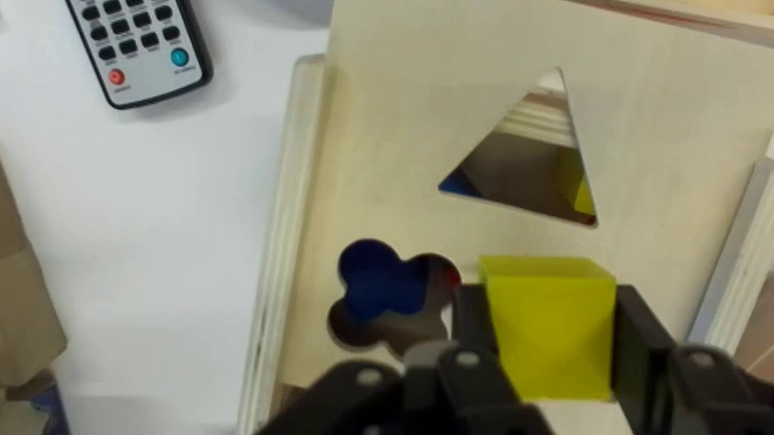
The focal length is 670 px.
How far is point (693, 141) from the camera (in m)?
0.188
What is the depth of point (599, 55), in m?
0.181
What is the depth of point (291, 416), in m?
0.109
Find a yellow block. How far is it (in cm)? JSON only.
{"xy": [551, 292], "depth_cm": 14.9}
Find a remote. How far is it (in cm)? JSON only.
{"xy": [131, 12], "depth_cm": 28.8}
